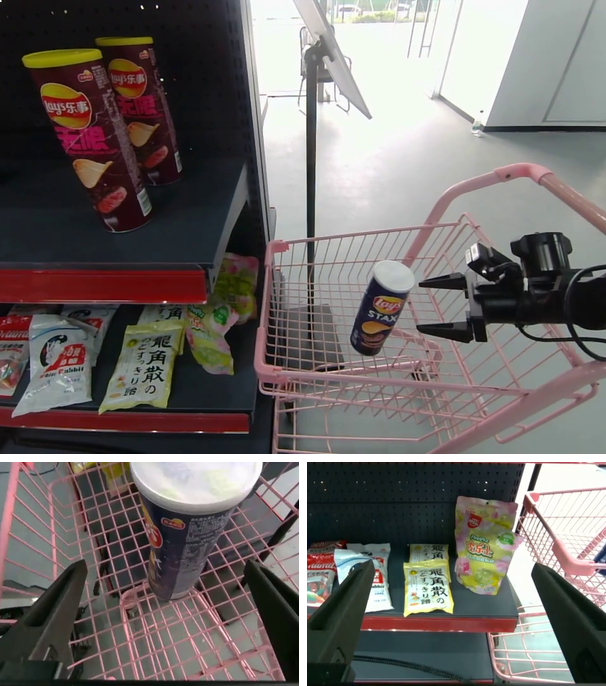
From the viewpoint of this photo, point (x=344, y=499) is 0.571 m away.
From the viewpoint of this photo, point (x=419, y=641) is 0.847 m away.
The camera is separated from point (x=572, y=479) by 2.759 m.
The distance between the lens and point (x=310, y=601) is 0.489 m.
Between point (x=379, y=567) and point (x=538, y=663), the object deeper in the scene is point (x=538, y=663).
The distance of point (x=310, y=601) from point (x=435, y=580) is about 0.327 m.
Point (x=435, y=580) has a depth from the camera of 0.563 m.
